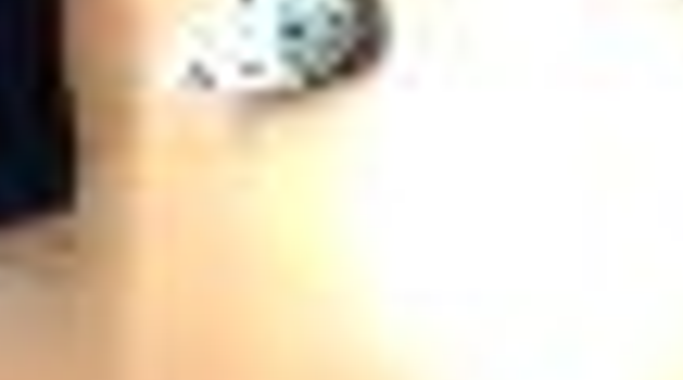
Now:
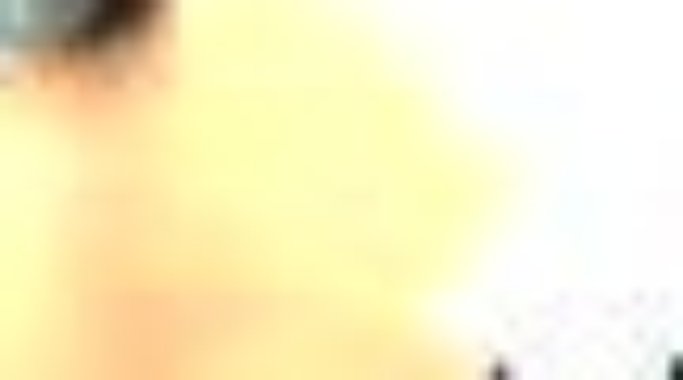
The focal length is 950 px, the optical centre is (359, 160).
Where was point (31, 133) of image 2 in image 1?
[259, 158]
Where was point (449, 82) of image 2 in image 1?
[561, 113]
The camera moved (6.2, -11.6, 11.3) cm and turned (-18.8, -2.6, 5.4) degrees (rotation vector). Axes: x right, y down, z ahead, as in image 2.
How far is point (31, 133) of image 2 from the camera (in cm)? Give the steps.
Same point in image 1: (259, 158)
Lens distortion: too large to triangulate
Depth by eye ≈ 26.0 cm
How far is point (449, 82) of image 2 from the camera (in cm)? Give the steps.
Same point in image 1: (561, 113)
Lens distortion: small
With the camera's turn undone = (561, 113) rotated by (18.8, 2.6, -5.4) degrees = (603, -242)
Shift in y = -242 − 82 = -324 px
Pixels from centre = -242 − 160 = -402 px
Depth = (focal length × move down − pixels from centre × move ahead) / shift = (950 × (-11.6) − (-402) × 11.3) / (-324) = (-11020 − (-4542.6)) / (-324) = -6477.4 / (-324) = 20.0 cm
